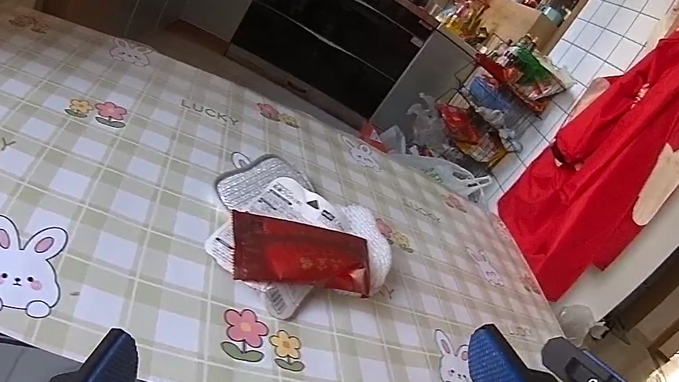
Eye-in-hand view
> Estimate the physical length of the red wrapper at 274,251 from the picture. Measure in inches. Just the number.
5.1
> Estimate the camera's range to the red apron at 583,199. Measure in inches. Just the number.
34.6
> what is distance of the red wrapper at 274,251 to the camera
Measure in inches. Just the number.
14.8
